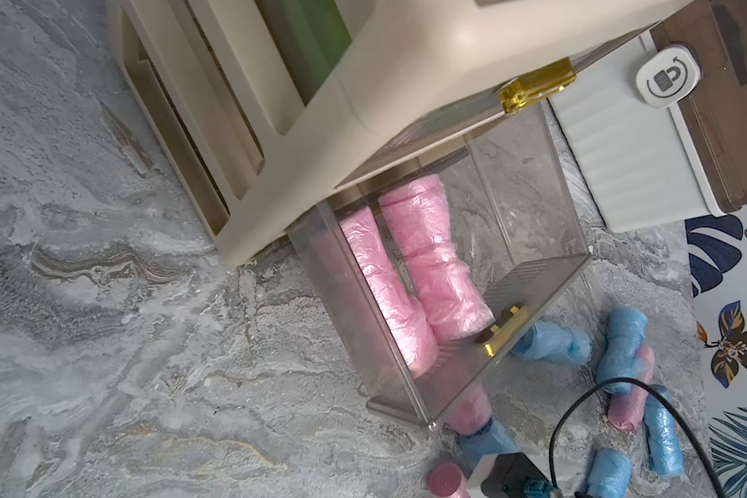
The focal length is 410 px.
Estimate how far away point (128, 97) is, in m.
0.280
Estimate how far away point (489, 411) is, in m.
0.379
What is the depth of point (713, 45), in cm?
39.8
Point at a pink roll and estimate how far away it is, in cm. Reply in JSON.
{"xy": [402, 310], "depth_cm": 25.8}
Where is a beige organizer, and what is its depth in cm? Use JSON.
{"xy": [451, 21], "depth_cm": 8.9}
